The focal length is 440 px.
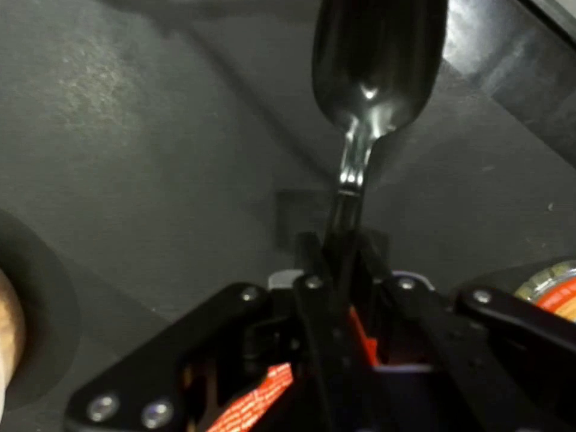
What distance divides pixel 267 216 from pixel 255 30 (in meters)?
0.07

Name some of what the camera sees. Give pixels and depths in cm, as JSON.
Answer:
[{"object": "black spoon", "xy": [372, 101], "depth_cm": 15.0}]

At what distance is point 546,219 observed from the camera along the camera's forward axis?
0.621 ft

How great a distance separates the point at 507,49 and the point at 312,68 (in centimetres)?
7.3

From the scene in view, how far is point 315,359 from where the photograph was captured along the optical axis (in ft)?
0.29

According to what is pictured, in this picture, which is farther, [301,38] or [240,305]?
[301,38]

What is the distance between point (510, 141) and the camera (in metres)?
0.18

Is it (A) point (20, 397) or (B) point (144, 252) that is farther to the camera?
(A) point (20, 397)

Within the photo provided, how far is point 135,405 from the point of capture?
0.260 ft

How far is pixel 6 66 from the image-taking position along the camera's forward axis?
6.36 inches

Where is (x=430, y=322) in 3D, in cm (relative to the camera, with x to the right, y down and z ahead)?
(3.3, 2.5, 10.4)

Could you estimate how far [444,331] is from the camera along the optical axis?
10.1 cm

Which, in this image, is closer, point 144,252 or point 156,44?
point 156,44

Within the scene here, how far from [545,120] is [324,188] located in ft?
0.29

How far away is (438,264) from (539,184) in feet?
0.17

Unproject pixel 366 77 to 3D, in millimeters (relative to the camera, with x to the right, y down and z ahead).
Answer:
(26, -46, 149)

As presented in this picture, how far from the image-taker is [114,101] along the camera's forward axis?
0.549 ft

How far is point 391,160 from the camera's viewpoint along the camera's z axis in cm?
17.9
